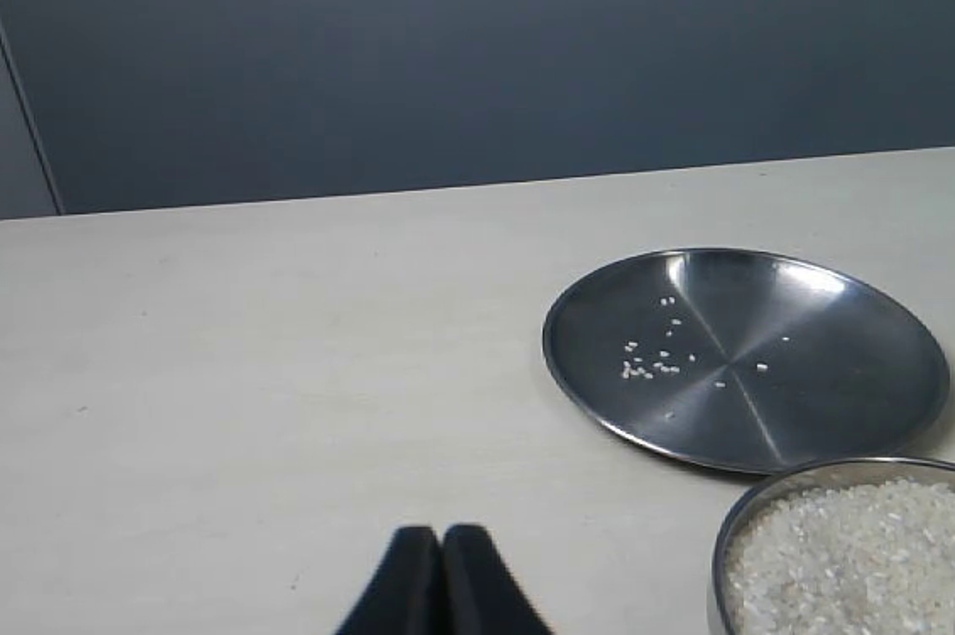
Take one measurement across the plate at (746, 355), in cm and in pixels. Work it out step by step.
True size ≈ 20.1 cm
Opposite edges: (546, 362), (947, 362)
Size in the image = 947 - 546 = 401 px
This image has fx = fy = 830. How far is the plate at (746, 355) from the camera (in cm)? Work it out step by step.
Distance from the camera = focal length * true size / size in the image = 830 * 20.1 / 401 = 41.6 cm
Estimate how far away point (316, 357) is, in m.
0.478
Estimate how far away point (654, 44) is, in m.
0.811
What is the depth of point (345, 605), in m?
0.333
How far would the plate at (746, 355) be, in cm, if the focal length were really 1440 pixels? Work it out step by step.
Distance from the camera = focal length * true size / size in the image = 1440 * 20.1 / 401 = 72.2 cm
